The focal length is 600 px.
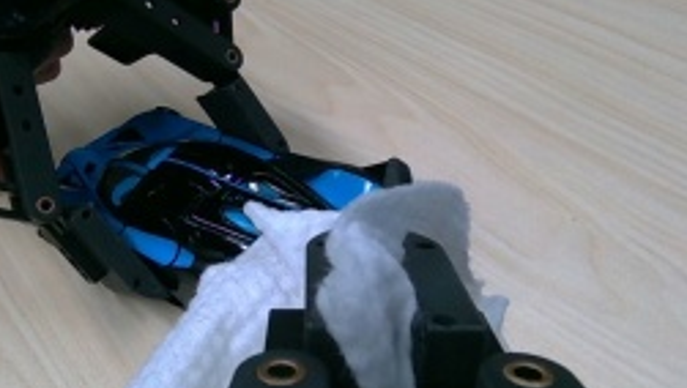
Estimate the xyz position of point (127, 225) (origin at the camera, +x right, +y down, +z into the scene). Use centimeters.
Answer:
(-7.2, 1.0, 19.4)

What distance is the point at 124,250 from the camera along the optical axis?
0.597 ft

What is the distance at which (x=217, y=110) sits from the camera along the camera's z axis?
0.734ft

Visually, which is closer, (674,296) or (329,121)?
(674,296)

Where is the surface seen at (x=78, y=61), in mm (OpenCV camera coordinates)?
(-148, -74, 327)

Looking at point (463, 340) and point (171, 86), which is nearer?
point (463, 340)

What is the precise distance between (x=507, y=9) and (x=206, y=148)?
0.620ft

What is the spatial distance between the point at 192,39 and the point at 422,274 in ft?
0.484

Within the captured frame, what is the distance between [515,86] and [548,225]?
0.275 ft

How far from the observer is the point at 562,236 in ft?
0.679

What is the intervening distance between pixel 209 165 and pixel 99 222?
0.140ft

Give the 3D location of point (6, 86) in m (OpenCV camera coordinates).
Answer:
(-0.094, -0.030, 0.163)

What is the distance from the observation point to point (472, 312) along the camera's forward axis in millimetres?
78

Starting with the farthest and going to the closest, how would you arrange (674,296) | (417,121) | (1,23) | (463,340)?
1. (417,121)
2. (674,296)
3. (1,23)
4. (463,340)

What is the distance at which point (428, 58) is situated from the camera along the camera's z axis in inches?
11.56

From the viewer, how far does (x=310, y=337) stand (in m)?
0.078

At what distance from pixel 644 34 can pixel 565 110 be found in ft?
0.234

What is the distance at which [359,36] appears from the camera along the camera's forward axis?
0.314 m

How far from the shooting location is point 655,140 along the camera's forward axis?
0.779 ft

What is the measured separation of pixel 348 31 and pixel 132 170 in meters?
0.159

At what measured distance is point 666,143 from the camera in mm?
235

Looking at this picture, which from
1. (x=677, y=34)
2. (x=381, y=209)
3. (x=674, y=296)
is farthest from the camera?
(x=677, y=34)

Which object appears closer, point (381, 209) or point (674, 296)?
point (381, 209)
